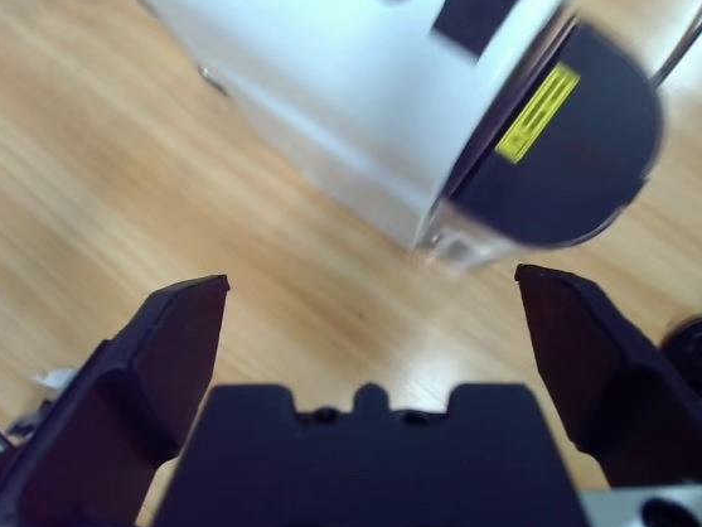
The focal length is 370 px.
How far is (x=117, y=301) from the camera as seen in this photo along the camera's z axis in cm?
36.3

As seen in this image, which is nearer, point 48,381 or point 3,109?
point 48,381

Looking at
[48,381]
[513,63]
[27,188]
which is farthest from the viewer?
[27,188]

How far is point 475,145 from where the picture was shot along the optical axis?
6.78 inches

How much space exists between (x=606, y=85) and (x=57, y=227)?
453mm

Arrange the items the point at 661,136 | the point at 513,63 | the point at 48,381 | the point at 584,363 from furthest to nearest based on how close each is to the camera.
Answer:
the point at 48,381 > the point at 661,136 > the point at 513,63 > the point at 584,363

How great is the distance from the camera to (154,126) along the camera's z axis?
379 mm

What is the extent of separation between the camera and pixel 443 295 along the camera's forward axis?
1.095ft

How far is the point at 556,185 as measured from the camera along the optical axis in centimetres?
16.9

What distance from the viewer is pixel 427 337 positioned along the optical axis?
331 millimetres

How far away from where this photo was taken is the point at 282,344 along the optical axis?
34.3 cm

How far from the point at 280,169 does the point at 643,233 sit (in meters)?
0.333

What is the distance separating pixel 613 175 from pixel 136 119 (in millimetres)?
400

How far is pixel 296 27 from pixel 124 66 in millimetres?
325

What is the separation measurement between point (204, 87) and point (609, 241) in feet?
1.311

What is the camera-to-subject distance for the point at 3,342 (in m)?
0.371

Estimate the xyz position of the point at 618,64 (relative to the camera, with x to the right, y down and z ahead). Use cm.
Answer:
(12.2, -9.1, 17.1)

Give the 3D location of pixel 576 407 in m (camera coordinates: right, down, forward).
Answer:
(0.052, 0.033, 0.081)

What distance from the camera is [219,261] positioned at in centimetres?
35.8

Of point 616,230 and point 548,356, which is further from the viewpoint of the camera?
point 616,230

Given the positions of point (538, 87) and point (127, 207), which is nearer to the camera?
point (538, 87)

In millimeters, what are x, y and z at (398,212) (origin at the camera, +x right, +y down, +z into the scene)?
(30, -32, 235)

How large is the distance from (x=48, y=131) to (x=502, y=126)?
1.412ft
